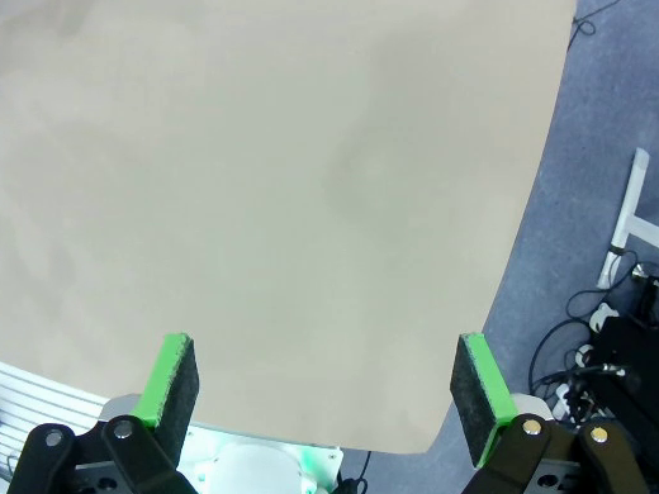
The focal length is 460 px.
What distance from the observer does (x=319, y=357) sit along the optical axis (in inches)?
17.66

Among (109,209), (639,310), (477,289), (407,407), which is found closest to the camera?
(109,209)

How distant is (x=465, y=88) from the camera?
376 mm

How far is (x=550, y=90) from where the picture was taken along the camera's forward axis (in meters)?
0.378

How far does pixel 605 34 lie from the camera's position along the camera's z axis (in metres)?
1.210

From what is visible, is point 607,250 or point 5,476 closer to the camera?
point 5,476

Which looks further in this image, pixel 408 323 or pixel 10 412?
pixel 10 412

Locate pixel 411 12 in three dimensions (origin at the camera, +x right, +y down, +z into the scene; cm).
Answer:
(7.0, -19.9, 35.3)

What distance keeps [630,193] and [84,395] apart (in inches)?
64.41

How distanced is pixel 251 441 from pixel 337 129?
1.554 feet

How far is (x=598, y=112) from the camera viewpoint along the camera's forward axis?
50.66 inches

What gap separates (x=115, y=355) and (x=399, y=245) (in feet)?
1.011

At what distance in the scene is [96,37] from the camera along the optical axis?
1.121 feet

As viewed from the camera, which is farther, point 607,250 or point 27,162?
point 607,250

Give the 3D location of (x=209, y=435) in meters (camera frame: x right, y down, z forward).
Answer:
(-0.175, 0.276, 0.623)

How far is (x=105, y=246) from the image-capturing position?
400 mm

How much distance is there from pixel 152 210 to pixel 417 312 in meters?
0.266

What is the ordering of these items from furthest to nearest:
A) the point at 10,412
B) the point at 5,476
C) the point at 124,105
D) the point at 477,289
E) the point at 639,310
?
the point at 639,310
the point at 5,476
the point at 10,412
the point at 477,289
the point at 124,105

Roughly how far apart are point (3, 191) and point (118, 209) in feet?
0.439

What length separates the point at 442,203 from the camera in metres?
0.406

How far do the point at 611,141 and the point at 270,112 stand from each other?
4.564 feet

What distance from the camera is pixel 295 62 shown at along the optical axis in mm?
362

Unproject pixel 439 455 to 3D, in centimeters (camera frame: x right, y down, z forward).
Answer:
(41.9, 79.8, 161.2)
